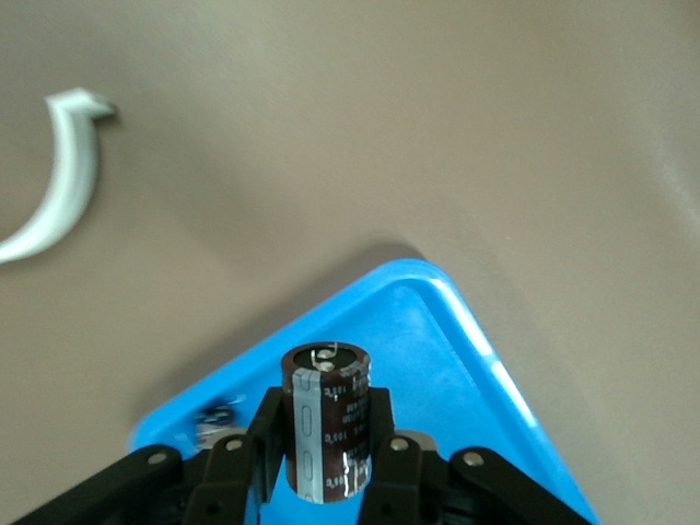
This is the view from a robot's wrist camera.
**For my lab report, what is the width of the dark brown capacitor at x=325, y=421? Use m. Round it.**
0.03

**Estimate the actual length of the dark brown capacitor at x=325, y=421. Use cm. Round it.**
5

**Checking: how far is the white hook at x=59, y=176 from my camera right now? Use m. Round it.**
0.27

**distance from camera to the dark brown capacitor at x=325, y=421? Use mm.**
128

